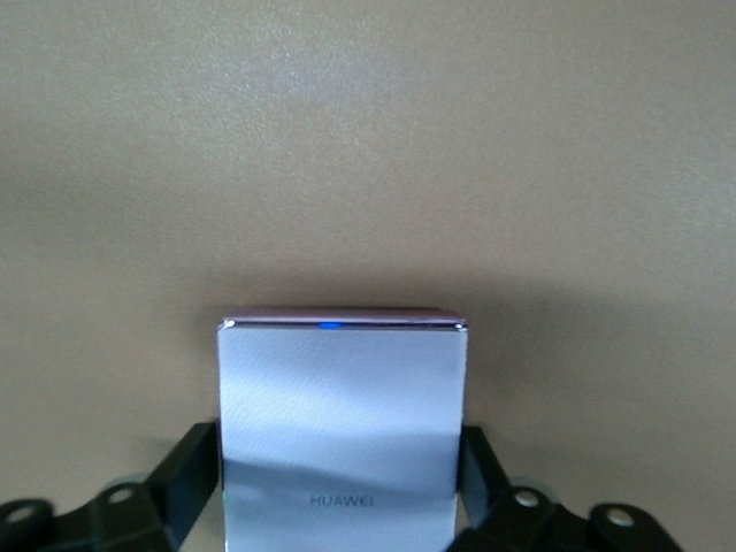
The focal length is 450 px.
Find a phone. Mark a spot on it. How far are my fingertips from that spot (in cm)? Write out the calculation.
Where the fingertips would meet: pixel (341, 439), depth ≈ 16.4 cm
Phone: pixel (340, 399), depth ≈ 12.9 cm
Forward = object depth - fingertip depth = 12.9 - 16.4 = -3.5 cm
Right of the fingertips ≈ 0.2 cm
Down from the fingertips ≈ -2.4 cm
Distance = √(forward² + right² + down²) = √((-3.5)² + 0.2² + (-2.4)²) = 4.2 cm
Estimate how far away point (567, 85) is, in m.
0.13
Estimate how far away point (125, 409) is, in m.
0.15
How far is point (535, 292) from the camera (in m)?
0.14
